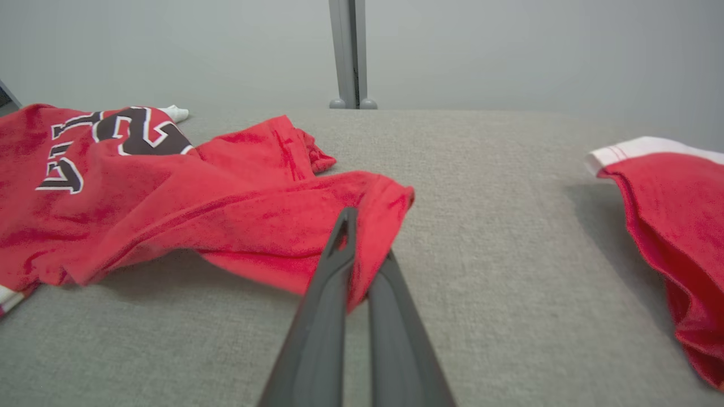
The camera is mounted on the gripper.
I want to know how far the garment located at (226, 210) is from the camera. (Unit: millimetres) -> 136
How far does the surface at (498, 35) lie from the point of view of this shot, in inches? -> 19.8
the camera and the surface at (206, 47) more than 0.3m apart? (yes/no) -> Yes.
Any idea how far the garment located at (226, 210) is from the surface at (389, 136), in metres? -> 0.188
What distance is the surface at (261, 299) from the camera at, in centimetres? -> 15.4
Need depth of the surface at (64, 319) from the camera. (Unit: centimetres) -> 15.0
